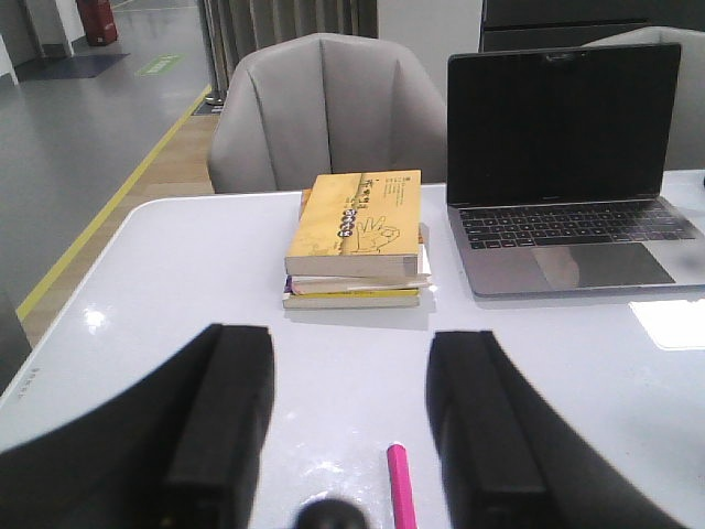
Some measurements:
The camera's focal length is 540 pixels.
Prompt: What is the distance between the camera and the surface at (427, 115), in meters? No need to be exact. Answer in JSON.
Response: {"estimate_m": 1.04}

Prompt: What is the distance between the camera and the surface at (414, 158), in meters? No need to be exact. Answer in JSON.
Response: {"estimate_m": 1.07}

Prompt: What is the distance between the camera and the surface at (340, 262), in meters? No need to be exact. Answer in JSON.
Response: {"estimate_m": 0.59}

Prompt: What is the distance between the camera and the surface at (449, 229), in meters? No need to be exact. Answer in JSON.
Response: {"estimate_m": 0.74}

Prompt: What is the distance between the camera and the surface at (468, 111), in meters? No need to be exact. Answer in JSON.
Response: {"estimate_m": 0.73}

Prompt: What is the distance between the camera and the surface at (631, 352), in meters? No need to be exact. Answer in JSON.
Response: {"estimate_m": 0.53}

